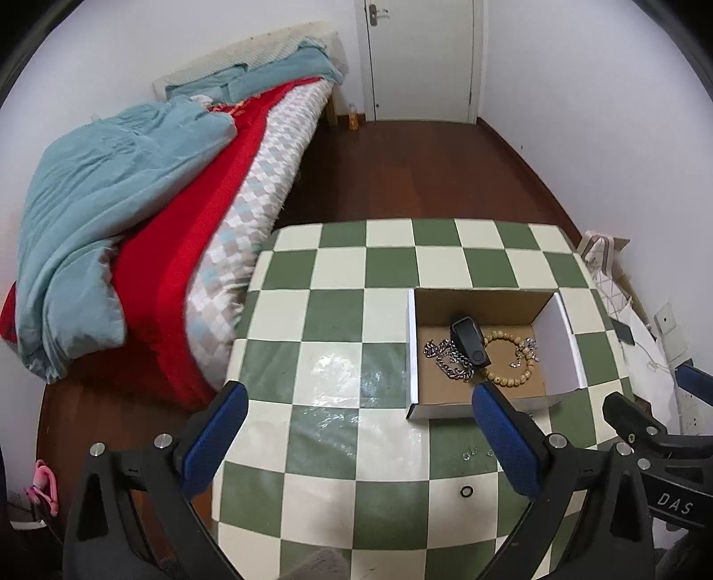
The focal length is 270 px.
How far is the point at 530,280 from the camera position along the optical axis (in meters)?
0.359

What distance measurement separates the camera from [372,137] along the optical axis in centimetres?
168.4

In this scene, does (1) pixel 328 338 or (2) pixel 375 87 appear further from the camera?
(2) pixel 375 87

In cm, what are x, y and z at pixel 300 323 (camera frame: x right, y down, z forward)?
(-7.6, 2.7, 35.1)

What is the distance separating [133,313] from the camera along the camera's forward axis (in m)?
0.330

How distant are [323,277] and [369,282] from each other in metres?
0.068

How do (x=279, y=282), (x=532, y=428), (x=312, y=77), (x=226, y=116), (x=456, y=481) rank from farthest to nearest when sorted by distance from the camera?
1. (x=312, y=77)
2. (x=226, y=116)
3. (x=279, y=282)
4. (x=456, y=481)
5. (x=532, y=428)

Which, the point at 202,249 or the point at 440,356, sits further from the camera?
the point at 202,249

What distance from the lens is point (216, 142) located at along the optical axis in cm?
59.2

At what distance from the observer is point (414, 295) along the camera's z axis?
28.6 centimetres

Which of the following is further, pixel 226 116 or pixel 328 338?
pixel 226 116

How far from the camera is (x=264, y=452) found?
25.8 centimetres

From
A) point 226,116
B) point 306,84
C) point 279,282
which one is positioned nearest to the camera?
point 279,282

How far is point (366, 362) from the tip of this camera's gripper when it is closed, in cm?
18.6

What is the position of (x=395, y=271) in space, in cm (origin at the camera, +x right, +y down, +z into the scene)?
(5.3, -4.4, 38.6)

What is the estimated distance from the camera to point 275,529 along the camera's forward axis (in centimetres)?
20.6

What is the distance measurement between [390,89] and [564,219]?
160.5 centimetres

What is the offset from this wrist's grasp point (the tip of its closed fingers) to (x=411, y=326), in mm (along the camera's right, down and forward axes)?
(50, -13, 124)

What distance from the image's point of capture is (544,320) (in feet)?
0.926

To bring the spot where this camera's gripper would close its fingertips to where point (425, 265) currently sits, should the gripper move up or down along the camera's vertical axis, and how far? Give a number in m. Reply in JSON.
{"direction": "up", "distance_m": 0.089}

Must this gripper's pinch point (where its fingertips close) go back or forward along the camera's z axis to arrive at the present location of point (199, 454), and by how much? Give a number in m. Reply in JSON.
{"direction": "back", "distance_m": 0.067}

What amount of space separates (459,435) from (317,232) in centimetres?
37.1

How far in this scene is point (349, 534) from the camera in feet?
0.667

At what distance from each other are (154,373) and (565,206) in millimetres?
1659

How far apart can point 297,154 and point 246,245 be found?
42.4 cm

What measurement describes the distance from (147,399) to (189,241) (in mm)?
747

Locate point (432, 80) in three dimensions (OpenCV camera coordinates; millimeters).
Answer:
(577, -1734, 1548)
